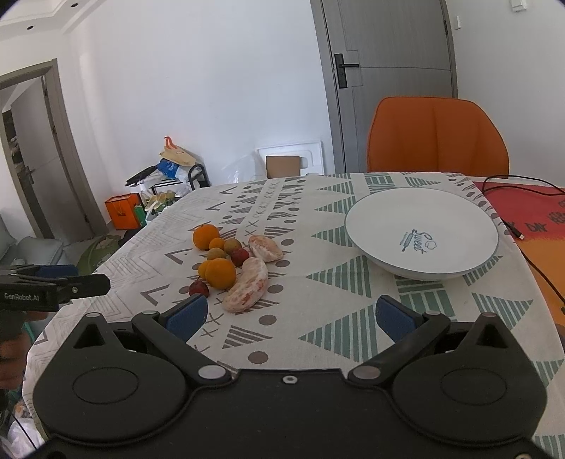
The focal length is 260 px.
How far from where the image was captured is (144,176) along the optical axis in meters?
1.906

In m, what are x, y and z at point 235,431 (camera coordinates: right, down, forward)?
(-0.010, 0.037, 0.038)

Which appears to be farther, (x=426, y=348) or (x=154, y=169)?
(x=154, y=169)

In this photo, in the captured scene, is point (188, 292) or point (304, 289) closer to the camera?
point (304, 289)

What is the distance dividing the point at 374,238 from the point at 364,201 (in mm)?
66

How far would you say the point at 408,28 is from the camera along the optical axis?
1155 mm

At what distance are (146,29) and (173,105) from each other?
0.778 m

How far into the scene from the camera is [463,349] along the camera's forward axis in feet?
0.190

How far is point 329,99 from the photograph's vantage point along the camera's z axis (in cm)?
154.2

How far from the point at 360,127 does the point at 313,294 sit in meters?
1.580

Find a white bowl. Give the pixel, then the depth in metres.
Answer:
[420,233], 0.342 metres

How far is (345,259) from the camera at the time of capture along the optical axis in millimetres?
331

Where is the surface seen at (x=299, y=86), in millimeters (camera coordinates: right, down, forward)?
(61, -969, 1539)

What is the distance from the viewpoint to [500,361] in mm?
48

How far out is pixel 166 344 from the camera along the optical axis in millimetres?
66

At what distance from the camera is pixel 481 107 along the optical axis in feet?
3.387

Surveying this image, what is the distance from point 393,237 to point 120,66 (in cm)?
251.1

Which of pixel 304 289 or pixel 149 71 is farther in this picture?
pixel 149 71
